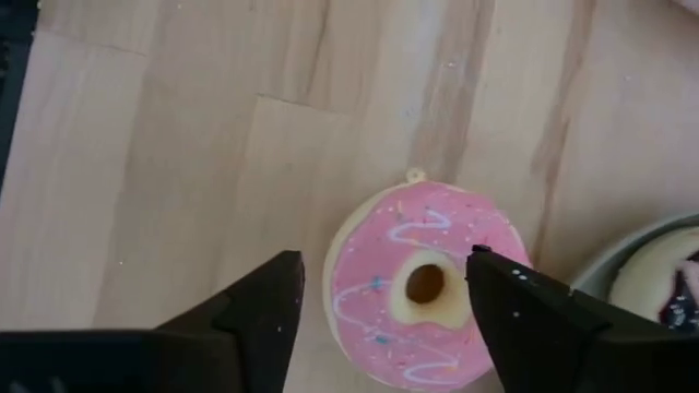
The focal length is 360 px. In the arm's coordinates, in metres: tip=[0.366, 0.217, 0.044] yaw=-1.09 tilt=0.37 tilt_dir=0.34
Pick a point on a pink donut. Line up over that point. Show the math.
Pink donut: pixel (426, 288)
Going straight down, the gripper lands at: (380, 252)
Gap right in the picture: about 0.018 m
Gap up in the picture: about -0.015 m
Picture right, in the arm's axes = (cos(yaw), sin(yaw)) = (cos(-1.09), sin(-1.09)) = (0.462, -0.887)
Picture up, in the arm's axes = (-sin(yaw), cos(yaw)) = (0.887, 0.462)
Move = gap right * picture right + gap up * picture up = 0.018 * (0.462, -0.887) + (-0.015) * (0.887, 0.462) = (-0.005, -0.023) m
Goal = tip + move = (0.366, 0.217) + (-0.005, -0.023) = (0.361, 0.194) m
Distance to move = sqrt((-0.005)^2 + (-0.023)^2) = 0.024 m
Already lined up (within 0.02 m)? 0.024 >= 0.02, so no
